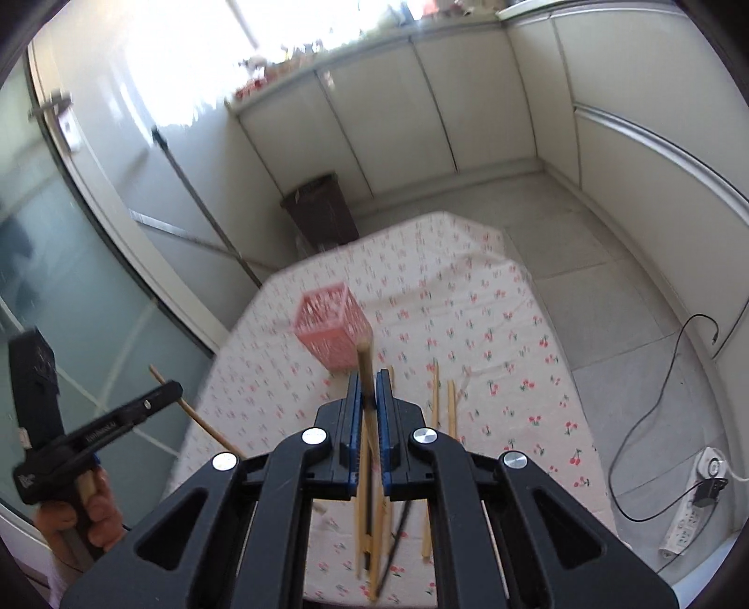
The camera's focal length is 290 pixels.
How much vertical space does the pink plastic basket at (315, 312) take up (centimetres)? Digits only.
9.8
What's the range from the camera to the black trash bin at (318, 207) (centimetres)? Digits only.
101.5
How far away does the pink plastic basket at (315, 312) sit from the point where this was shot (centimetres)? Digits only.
40.9
